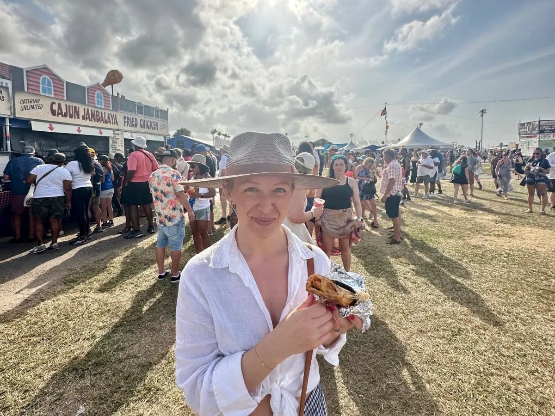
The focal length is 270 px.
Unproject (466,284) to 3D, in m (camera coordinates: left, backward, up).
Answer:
(-3.00, -4.32, -1.21)

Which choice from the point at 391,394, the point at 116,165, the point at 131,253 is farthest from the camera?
the point at 116,165

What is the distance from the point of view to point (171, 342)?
9.78 feet

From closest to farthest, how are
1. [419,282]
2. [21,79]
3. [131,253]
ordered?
[419,282]
[131,253]
[21,79]

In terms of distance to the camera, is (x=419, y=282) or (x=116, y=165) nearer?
(x=419, y=282)

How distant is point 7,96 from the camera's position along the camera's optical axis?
8766mm

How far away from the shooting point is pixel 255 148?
1167 mm

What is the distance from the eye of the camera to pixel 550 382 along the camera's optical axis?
2.44 metres

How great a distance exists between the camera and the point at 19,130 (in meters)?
9.48

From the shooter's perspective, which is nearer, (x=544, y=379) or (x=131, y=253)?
(x=544, y=379)

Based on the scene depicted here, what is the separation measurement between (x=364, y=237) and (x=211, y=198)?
383 centimetres

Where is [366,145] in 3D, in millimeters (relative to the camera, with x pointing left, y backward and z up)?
(-11559, -35500, 8179)

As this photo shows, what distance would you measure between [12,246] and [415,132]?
32.0m

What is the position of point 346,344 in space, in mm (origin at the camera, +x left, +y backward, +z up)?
(-758, -2980, -1492)

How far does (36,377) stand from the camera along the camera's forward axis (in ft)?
8.11

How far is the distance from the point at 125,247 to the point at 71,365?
3.45 m

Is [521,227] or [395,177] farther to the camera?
[521,227]

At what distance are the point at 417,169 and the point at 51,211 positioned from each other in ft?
39.8

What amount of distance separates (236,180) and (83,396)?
2544 millimetres

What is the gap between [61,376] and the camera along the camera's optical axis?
2500 millimetres

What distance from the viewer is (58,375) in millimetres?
2510

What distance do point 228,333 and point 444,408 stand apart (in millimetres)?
2286

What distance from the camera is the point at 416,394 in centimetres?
235
